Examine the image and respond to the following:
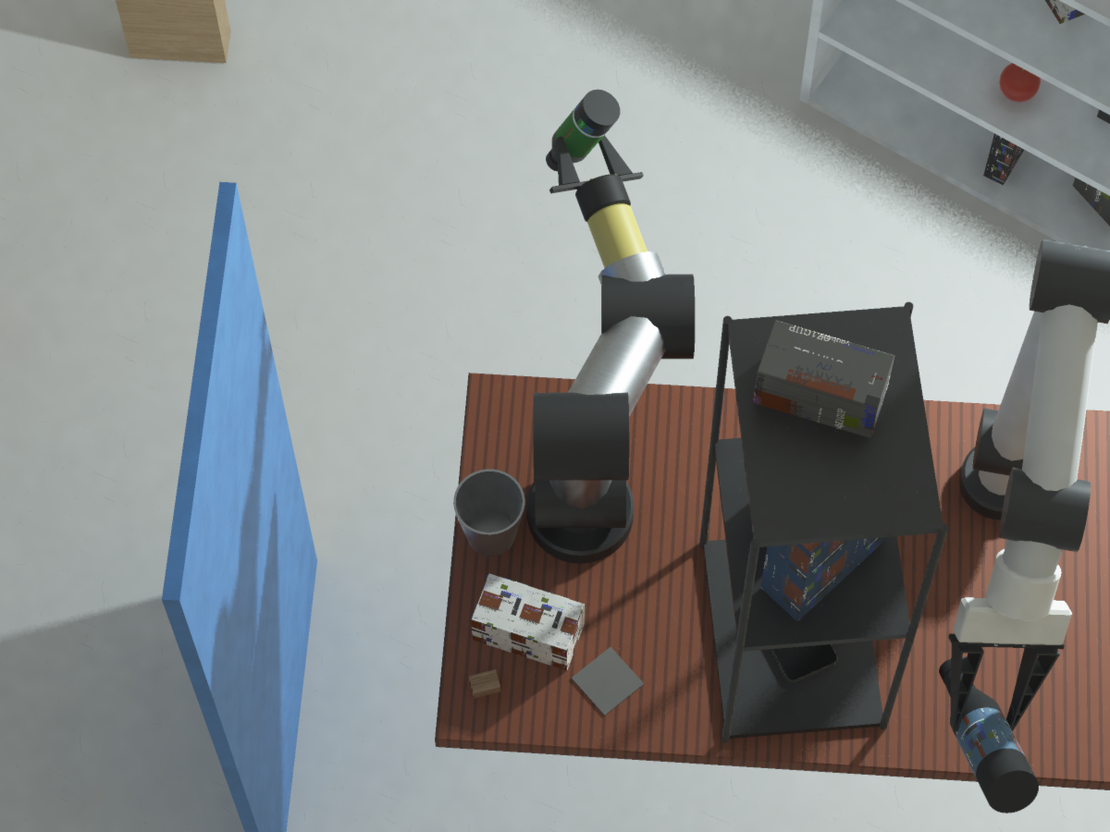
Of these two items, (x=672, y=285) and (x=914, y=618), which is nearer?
(x=914, y=618)

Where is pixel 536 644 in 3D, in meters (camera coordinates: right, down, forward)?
(-0.024, 0.284, 3.497)

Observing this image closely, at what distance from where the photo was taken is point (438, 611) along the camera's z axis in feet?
14.274

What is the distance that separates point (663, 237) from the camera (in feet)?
15.194

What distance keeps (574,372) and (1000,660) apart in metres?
1.177

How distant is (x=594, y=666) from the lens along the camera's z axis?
3.542 m

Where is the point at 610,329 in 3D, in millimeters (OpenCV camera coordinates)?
(67, -106, 3436)

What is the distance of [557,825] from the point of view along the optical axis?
4203 mm

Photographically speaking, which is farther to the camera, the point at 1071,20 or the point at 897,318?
the point at 1071,20

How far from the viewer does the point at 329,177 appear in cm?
468.4

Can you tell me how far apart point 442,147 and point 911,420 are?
186.1cm

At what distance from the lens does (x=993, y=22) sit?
4.298m

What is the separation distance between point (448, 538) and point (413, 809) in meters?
0.442

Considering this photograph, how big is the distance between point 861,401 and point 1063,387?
250 mm

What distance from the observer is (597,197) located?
350.2 cm

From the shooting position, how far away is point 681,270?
15.107ft

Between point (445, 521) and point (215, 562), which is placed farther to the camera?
point (445, 521)
